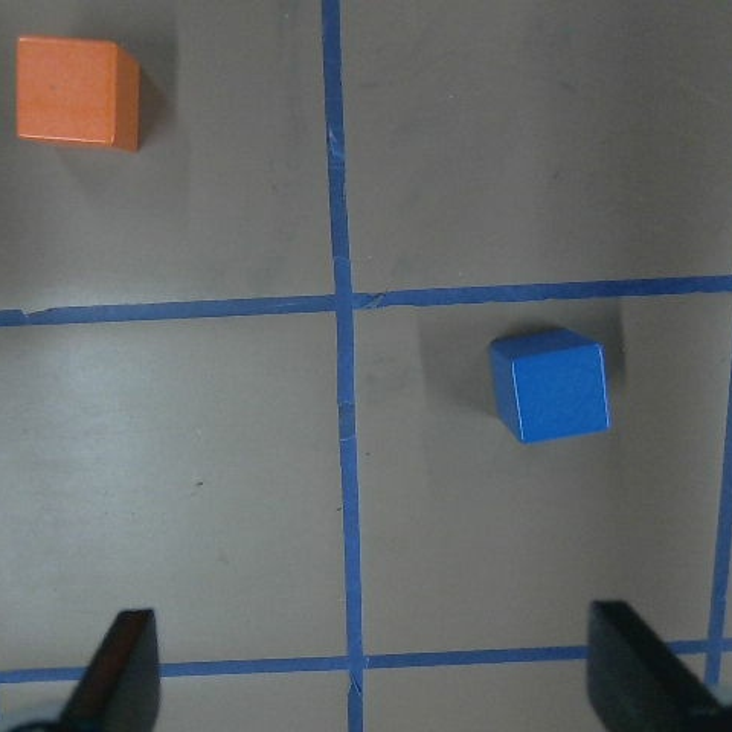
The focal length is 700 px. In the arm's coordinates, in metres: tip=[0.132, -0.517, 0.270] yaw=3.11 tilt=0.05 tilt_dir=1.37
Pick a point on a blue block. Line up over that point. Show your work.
Blue block: at (548, 374)
Where the gripper would land: (341, 397)
Error right in the picture: about 0.109 m
Error up in the picture: about 0.021 m
Picture right, in the arm's axes = (cos(yaw), sin(yaw)) = (cos(3.11), sin(3.11)) = (-1.000, 0.032)
Picture up, in the arm's axes = (-sin(yaw), cos(yaw)) = (-0.032, -1.000)
Move = error right * picture right + error up * picture up = 0.109 * (-1.000, 0.032) + 0.021 * (-0.032, -1.000) = (-0.110, -0.018) m
Target = tip + move = (0.132, -0.517) + (-0.110, -0.018) = (0.022, -0.535) m
Distance to move = sqrt((-0.110)^2 + (-0.018)^2) = 0.111 m
Already lined up (within 0.02 m)? 0.111 >= 0.02, so no
